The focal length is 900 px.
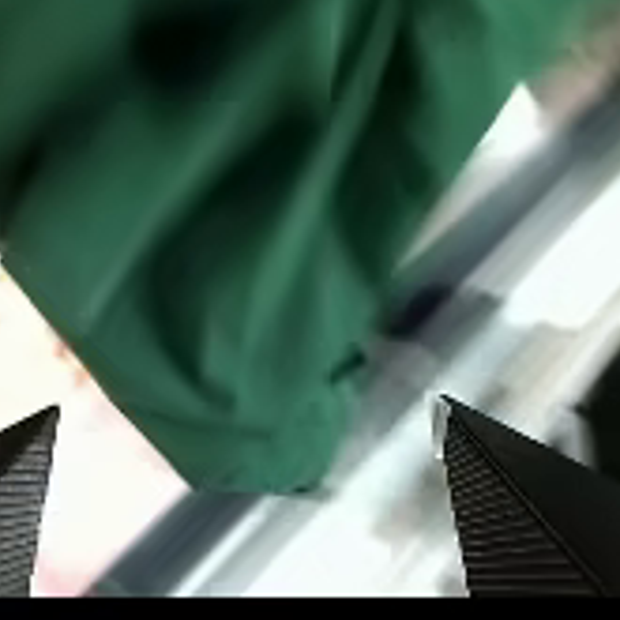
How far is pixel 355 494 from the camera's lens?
20.61 inches

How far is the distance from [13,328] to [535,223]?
1.305ft

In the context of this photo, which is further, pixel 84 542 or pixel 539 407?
pixel 539 407

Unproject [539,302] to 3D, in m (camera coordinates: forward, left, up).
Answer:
(0.631, -0.156, 0.005)

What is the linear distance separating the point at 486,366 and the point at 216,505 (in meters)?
0.220

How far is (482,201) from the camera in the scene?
0.580m

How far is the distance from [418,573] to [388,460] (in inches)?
3.30

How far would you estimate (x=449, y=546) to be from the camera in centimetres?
59.0

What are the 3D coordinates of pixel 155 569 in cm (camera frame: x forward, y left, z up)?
(44.2, 7.6, -12.8)

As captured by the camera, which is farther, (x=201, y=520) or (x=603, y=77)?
(x=603, y=77)

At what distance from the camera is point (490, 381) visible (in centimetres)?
60.6

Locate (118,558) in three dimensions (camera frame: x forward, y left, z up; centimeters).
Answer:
(42.1, 9.0, -11.7)

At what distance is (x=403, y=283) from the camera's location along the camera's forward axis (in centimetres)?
54.0

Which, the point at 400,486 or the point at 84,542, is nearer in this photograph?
the point at 84,542

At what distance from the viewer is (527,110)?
59.2 centimetres

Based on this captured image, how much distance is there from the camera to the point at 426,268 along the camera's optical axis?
21.79 inches

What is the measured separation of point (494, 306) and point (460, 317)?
0.028 meters

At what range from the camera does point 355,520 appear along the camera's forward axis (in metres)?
0.528

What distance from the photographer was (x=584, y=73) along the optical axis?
2.072 ft

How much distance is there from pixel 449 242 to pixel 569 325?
0.530ft

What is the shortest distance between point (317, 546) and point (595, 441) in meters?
0.277
